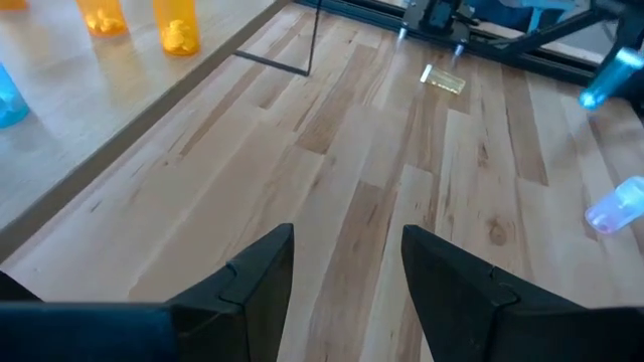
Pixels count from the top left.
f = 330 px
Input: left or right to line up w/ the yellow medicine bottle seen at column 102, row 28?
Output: left
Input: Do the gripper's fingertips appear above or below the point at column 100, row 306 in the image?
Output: Above
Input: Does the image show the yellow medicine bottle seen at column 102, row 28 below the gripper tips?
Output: Nope
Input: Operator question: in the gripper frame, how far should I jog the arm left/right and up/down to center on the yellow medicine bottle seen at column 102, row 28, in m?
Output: left: 0.150, up: 0.078
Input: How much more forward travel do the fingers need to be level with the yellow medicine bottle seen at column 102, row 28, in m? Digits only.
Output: 0.127
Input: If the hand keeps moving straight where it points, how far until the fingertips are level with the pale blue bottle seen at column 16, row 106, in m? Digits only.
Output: 0.054
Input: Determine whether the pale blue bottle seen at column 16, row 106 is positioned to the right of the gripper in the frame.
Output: Nope
